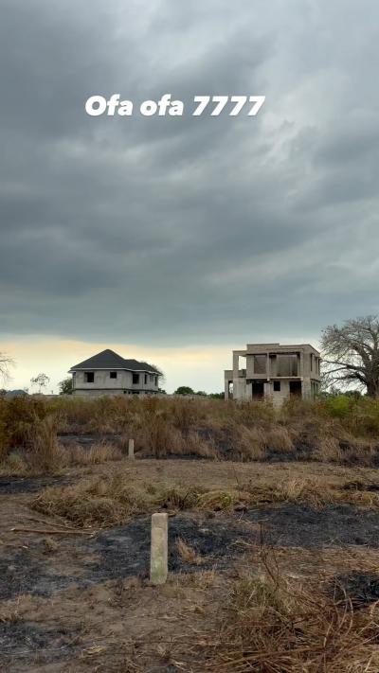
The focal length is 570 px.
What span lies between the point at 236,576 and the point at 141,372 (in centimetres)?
5815

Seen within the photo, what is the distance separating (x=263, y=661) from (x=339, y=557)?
2.85 metres

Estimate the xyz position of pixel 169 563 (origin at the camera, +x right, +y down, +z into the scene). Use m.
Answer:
(-0.21, 2.31, 5.81)

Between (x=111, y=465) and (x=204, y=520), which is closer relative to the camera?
(x=204, y=520)

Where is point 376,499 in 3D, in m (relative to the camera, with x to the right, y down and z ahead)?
(2.94, 2.56, 8.96)

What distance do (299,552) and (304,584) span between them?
3.89 ft

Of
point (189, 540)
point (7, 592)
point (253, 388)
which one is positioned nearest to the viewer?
point (7, 592)

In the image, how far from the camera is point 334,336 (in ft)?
149

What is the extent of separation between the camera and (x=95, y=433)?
19250 millimetres

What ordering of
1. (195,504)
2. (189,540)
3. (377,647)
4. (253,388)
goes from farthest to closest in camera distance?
1. (253,388)
2. (195,504)
3. (189,540)
4. (377,647)

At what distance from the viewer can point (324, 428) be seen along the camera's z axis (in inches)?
687

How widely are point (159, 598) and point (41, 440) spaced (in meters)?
7.69

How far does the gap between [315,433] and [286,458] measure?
9.12 ft

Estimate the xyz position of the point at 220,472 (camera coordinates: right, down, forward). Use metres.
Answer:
(0.63, 2.80, 11.72)

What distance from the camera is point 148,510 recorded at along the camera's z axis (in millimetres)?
8031

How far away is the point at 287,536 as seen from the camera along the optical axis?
22.5 feet

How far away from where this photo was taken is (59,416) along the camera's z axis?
1950cm

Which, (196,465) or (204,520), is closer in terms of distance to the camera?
(204,520)

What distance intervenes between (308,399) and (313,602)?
68.2 ft

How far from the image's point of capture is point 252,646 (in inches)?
144

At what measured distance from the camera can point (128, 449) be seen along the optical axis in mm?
14648

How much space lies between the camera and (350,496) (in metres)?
9.09
